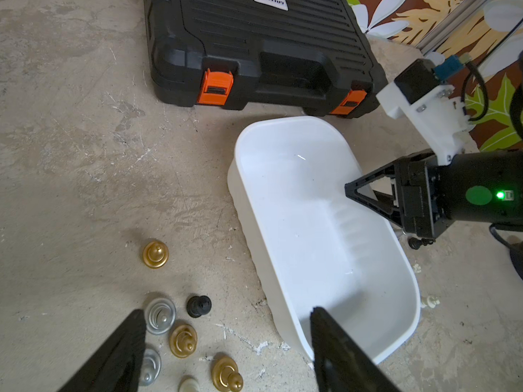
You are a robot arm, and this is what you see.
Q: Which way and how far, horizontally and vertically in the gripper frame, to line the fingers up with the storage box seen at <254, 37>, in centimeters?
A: right 2.9 cm and up 10.7 cm
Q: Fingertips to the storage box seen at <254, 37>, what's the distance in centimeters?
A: roughly 31.6 cm
